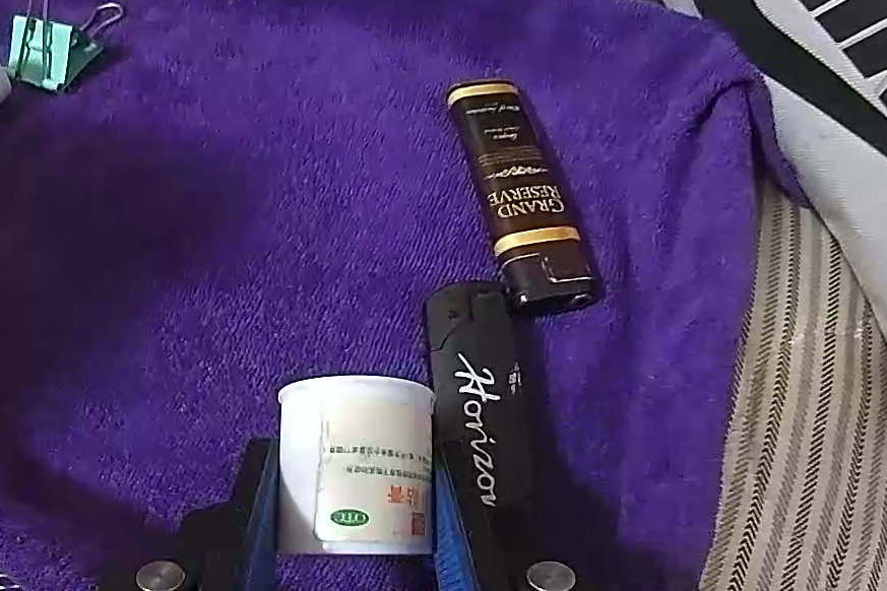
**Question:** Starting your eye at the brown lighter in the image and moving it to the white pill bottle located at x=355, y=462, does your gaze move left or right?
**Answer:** Left

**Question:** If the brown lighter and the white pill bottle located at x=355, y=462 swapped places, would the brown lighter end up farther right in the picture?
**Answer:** No

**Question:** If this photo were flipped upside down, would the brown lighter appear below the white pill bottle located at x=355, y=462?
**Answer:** Yes

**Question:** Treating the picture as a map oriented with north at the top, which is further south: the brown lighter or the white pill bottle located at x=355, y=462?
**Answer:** The white pill bottle

